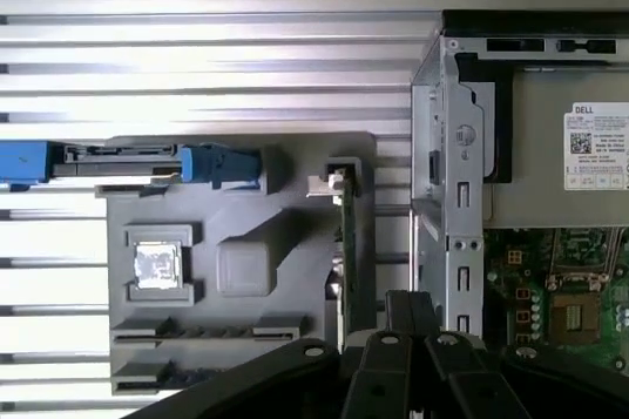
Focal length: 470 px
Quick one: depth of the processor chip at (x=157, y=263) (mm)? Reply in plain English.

Seen from the camera, the processor chip at (x=157, y=263) lies at a depth of 358 mm.

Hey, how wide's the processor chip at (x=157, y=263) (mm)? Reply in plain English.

Side to side, the width of the processor chip at (x=157, y=263) is about 37 mm.

